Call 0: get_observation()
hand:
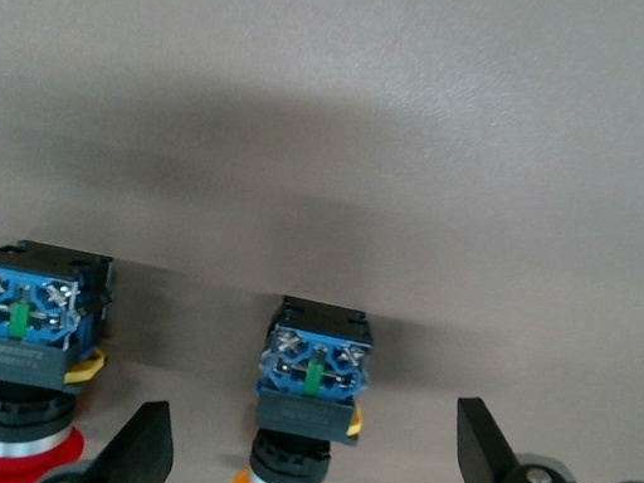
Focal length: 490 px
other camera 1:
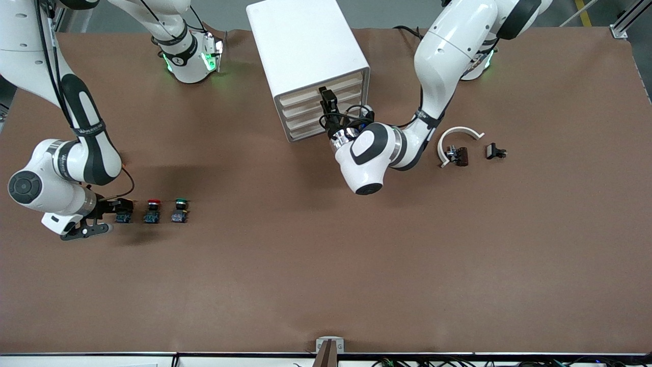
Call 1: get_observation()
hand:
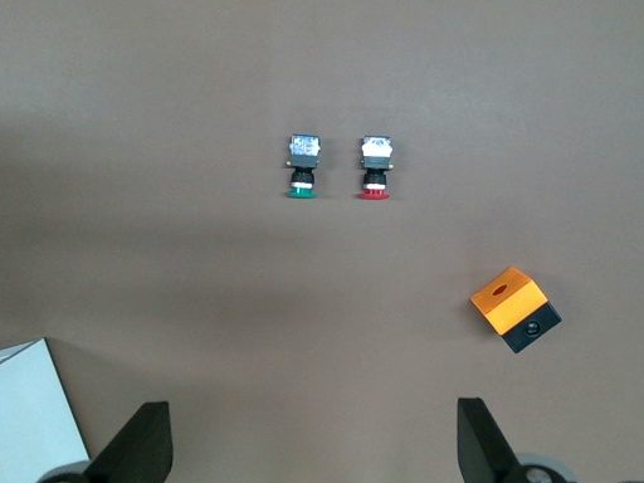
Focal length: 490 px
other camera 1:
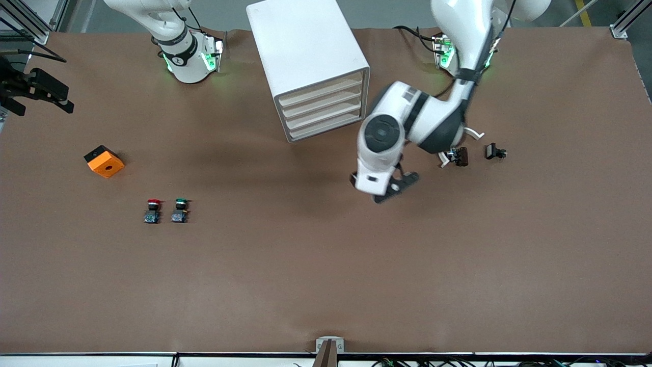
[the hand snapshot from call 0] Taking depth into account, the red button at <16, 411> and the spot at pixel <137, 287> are 5.5 centimetres apart.
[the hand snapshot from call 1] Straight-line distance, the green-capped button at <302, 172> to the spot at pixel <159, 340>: 31.3 centimetres.
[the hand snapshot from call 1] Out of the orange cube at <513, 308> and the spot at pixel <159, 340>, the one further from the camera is the spot at pixel <159, 340>.
